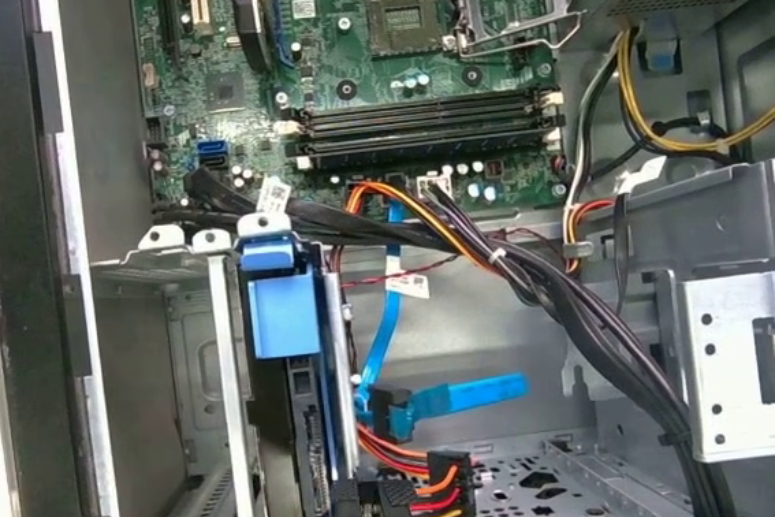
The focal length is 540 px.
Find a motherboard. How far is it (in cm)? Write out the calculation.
Pixel: (317, 78)
Opposite edges: (141, 87), (556, 87)
Apparent size = 556 - 141 = 415 px
Actual size: about 24.2 cm
Depth = focal length * actual size / apparent size = 540 * 24.2 / 415 = 31.5 cm
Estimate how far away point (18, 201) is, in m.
0.161
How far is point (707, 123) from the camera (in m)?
0.325
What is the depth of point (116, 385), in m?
0.229
